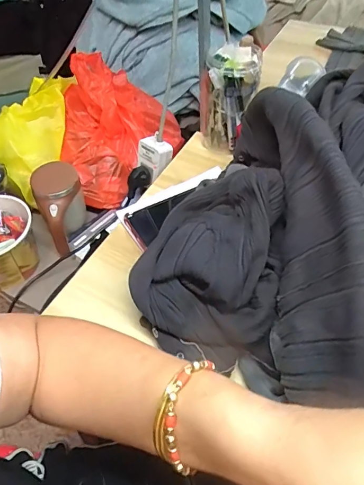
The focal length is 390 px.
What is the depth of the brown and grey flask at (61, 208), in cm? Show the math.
Edges: (40, 166), (69, 251)
Real span ≈ 17.5 cm
Span in the image = √((69 - 40)² + (251 - 166)²) = 90 px
Distance from the camera = focal length · real span / span in the image = 390 · 17.5 / 90 = 75.8 cm
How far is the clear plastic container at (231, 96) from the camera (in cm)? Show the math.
Edges: (237, 43), (228, 148)
Real span ≈ 16.9 cm
Span in the image = √((237 - 228)² + (148 - 43)²) = 105 px
Distance from the camera = focal length · real span / span in the image = 390 · 16.9 / 105 = 62.8 cm
